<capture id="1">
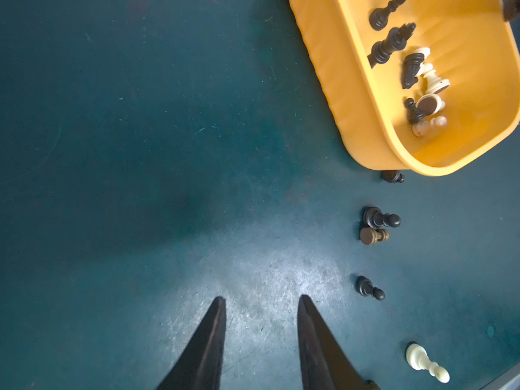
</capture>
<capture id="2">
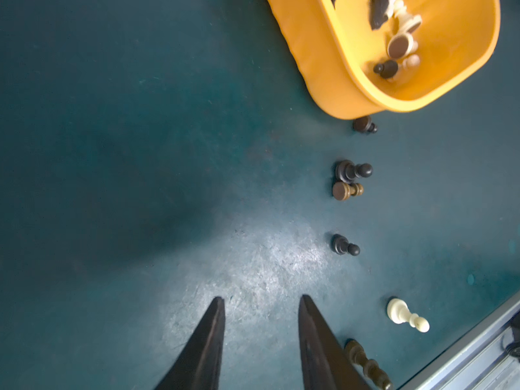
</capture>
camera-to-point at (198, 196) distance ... 16 centimeters
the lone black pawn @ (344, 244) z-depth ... 19 centimeters
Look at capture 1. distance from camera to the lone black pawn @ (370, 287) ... 20 centimeters
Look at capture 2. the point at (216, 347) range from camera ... 8 centimeters
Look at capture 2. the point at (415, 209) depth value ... 23 centimeters
